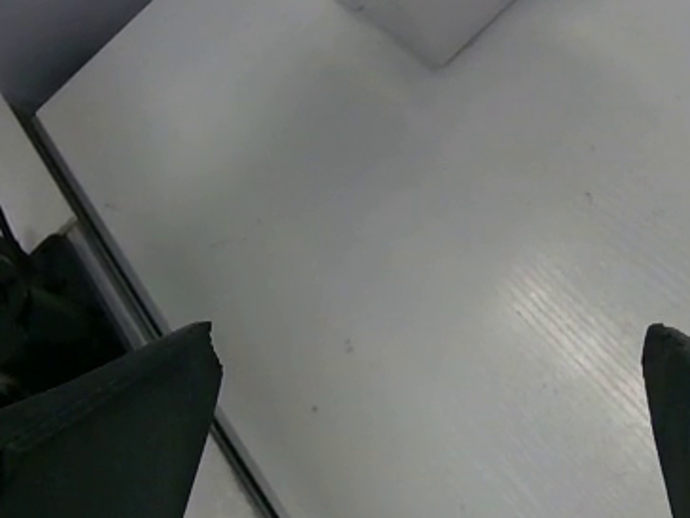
the surface at <641, 513> vs the surface at <341, 286>, which is further away
The surface at <341, 286> is further.

Could you tell me how far apart the surface at <431, 103> and the surface at <622, 288> really are? Round it.
Around 18 cm, point to point.

Which is further off, the surface at <488, 103> or the surface at <622, 288>?
The surface at <488, 103> is the farther one.

What is the true 3D distance from the surface at <371, 328> to the surface at <560, 12>? Round it.
Estimated: 23 cm.

